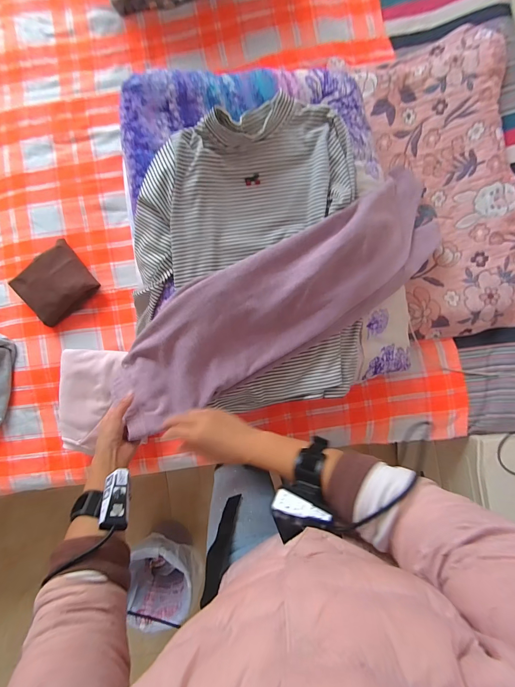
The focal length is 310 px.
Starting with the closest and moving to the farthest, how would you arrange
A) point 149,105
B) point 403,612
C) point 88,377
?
point 403,612 → point 149,105 → point 88,377

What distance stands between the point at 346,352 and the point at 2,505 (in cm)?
150.0

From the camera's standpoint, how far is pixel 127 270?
0.80 m

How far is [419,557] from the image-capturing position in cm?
27.4

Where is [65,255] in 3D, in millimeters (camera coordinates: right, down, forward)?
(-477, -218, 729)

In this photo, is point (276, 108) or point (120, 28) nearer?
point (276, 108)

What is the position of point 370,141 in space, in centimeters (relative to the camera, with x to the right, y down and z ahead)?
(21.2, -39.2, 64.4)

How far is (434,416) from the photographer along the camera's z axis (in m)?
0.82

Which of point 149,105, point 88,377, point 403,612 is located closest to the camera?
point 403,612

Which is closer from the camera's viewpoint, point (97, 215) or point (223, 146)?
point (223, 146)

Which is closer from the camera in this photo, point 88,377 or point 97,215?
point 88,377

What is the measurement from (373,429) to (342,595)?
2.170 ft

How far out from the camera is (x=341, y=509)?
1.206 feet

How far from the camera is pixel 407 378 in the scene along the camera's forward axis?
813 millimetres

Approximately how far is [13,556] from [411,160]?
2.04 meters

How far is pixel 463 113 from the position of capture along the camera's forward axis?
30.09 inches

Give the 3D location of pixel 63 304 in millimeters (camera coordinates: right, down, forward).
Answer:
(-472, -95, 715)

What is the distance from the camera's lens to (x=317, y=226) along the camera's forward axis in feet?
1.84

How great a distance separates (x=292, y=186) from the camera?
58.7 centimetres

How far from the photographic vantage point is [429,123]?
0.78 meters

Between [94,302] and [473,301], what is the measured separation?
2.976ft

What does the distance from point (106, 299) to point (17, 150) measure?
457 millimetres

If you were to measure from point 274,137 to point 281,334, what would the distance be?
1.146ft
